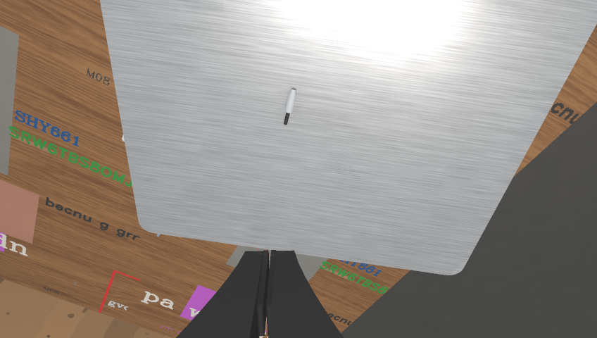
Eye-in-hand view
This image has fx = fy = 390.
Is my end effector aligned on the plug near <290, 104> inside 3.3 centimetres?
Yep
Determine whether pixel <322, 257> is within 70 centimetres of the end-effector fingertips.
Yep
how far forward along the gripper's axis is the plug near <290, 104> relative to the finger tips
A rough figure will do.
21 centimetres
